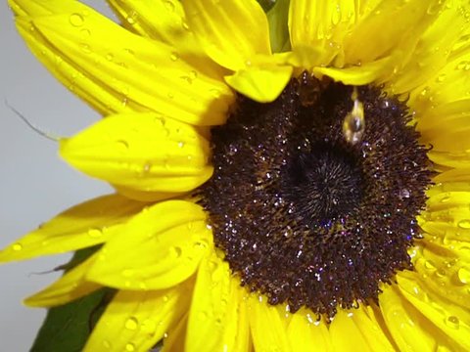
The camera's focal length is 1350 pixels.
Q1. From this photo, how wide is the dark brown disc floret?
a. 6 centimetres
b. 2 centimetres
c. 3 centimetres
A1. a

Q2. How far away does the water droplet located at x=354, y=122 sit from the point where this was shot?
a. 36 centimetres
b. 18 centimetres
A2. a

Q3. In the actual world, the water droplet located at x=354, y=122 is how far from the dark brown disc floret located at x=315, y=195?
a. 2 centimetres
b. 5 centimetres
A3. a

